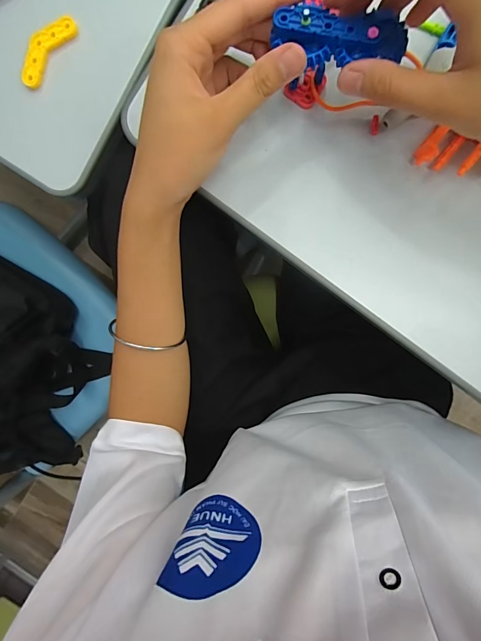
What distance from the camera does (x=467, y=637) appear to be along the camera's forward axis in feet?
0.513

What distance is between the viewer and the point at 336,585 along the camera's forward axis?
0.630 ft

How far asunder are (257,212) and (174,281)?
0.084 m

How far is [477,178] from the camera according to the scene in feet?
0.863

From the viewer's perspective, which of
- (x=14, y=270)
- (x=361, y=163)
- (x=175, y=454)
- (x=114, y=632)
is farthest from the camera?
(x=14, y=270)

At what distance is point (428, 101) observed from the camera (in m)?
0.179

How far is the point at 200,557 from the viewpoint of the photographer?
8.25 inches

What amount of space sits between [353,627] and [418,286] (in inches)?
8.66

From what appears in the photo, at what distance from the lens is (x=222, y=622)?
0.592ft

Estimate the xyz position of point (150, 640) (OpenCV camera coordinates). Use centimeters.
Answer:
(-4.4, 15.6, 17.6)

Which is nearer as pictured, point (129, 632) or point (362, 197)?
point (129, 632)

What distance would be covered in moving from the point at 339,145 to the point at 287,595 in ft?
0.949

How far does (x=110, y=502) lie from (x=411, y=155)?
1.095 feet

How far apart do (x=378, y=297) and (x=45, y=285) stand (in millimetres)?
507

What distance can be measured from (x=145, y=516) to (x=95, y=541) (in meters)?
0.035

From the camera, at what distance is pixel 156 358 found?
30.6 centimetres

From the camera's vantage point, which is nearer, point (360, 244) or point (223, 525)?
point (223, 525)

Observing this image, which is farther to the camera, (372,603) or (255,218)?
(255,218)

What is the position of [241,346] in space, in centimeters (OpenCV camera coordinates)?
(0.2, 2.9, 40.7)

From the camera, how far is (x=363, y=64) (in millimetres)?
194

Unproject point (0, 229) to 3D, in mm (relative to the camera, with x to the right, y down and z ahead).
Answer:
(-388, -147, 584)

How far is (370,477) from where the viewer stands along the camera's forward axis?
9.91 inches

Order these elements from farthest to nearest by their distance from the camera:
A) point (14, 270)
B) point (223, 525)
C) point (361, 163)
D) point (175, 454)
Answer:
1. point (14, 270)
2. point (175, 454)
3. point (361, 163)
4. point (223, 525)
